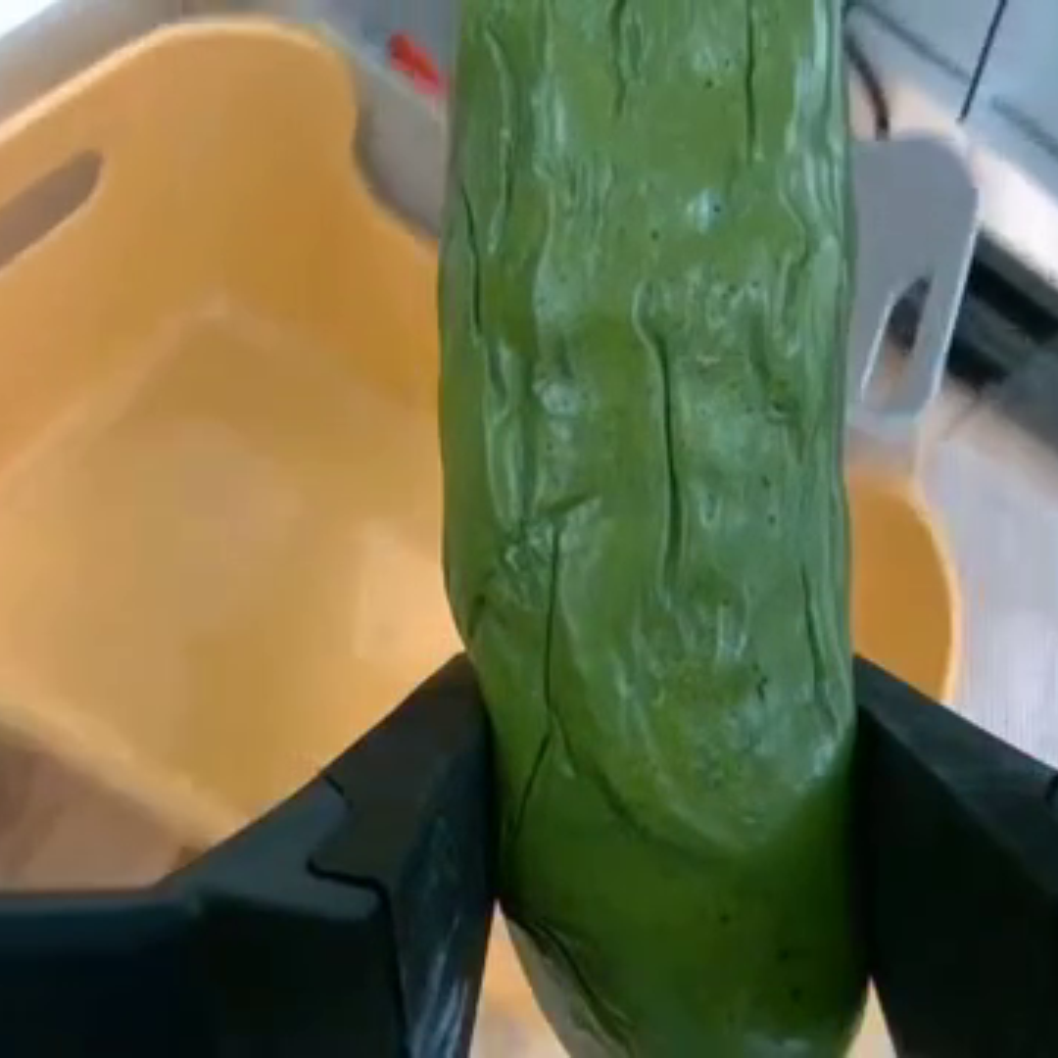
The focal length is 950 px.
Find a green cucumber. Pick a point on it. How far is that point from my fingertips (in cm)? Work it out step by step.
Where the fingertips would meet: pixel (666, 697), depth ~ 10.9 cm
Green cucumber: pixel (650, 221), depth ~ 8.7 cm
Forward = object depth - fingertip depth = 8.7 - 10.9 = -2.2 cm
Right of the fingertips ~ -0.3 cm
Down from the fingertips ~ -4.7 cm
Total distance = sqrt(forward**2 + right**2 + down**2) = sqrt((-2.2)**2 + (-0.3)**2 + (-4.7)**2) = 5.2 cm
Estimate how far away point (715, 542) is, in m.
0.09
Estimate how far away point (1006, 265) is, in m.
0.41
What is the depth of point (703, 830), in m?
0.08
